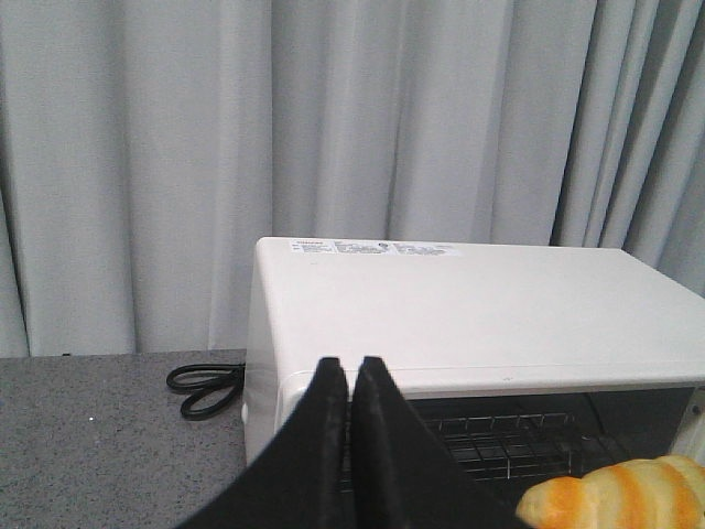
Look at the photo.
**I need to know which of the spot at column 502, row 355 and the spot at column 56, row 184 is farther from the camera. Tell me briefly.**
The spot at column 56, row 184 lies farther out.

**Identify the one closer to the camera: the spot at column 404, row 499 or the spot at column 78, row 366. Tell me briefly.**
Pretty sure it's the spot at column 404, row 499.

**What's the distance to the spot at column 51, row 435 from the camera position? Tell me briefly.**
It's roughly 48.9 centimetres from the lens.

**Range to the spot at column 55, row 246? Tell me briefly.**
About 54.9 centimetres from the camera.

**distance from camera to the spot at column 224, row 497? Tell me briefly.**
Roughly 6.5 centimetres from the viewpoint.

